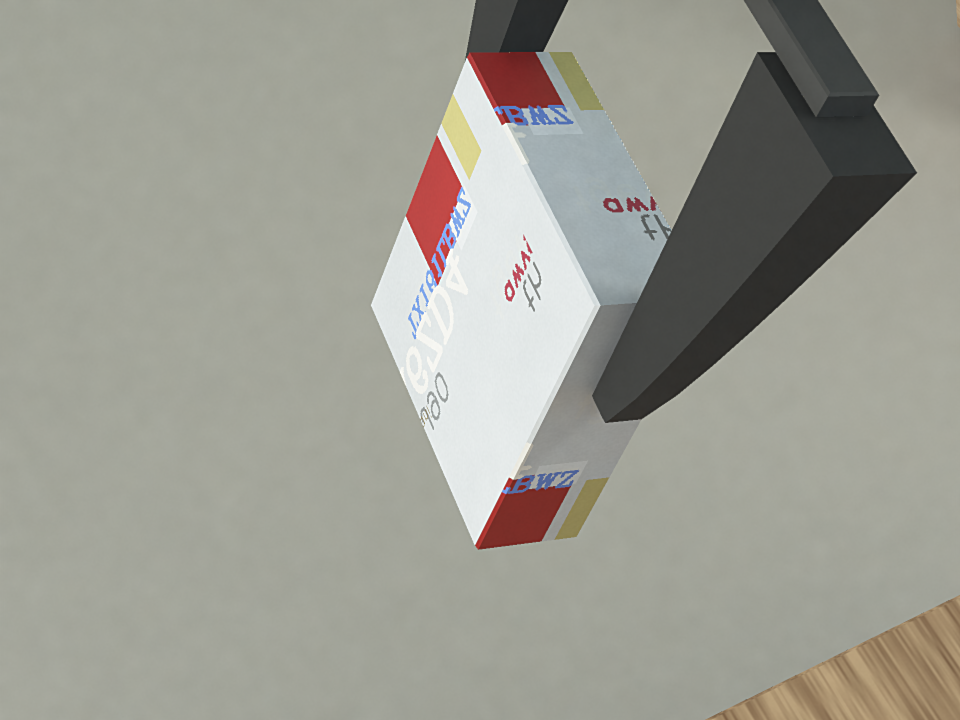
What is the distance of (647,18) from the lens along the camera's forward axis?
174.8 centimetres

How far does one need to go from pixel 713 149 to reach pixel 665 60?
1.342 metres

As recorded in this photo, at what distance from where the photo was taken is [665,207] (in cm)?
161.1

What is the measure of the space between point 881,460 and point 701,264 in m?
1.055

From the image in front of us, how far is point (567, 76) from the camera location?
18.54 inches

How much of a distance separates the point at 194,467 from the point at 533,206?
1137 millimetres

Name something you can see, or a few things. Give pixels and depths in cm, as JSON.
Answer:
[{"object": "box", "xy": [520, 293], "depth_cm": 45.1}]

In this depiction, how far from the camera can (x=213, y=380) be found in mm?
1601

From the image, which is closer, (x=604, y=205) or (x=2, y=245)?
(x=604, y=205)

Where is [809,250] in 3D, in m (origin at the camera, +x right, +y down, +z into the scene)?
(0.061, -0.020, 0.381)

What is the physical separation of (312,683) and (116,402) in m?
0.320

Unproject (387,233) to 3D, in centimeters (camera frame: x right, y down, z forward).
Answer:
(-7.4, -10.1, 165.8)

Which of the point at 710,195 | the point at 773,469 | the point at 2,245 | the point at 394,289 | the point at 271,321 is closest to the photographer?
the point at 710,195

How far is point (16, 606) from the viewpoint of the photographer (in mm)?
1506

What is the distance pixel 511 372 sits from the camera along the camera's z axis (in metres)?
0.458

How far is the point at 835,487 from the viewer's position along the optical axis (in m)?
1.418

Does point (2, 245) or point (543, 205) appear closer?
point (543, 205)

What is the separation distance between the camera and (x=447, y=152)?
1.568ft
